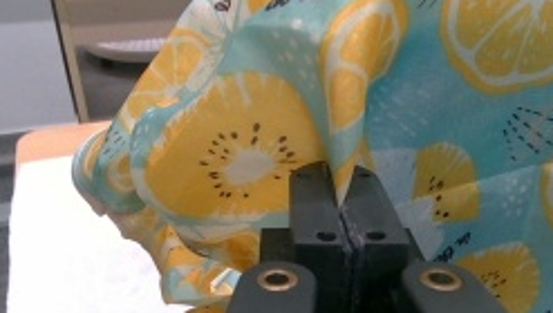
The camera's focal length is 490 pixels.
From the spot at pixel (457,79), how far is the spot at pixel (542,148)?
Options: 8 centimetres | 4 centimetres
4 centimetres
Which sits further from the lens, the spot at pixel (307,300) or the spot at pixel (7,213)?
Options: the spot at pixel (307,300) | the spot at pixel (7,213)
the spot at pixel (7,213)
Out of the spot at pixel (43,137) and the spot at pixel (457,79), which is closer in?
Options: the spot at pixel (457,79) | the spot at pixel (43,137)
the spot at pixel (457,79)
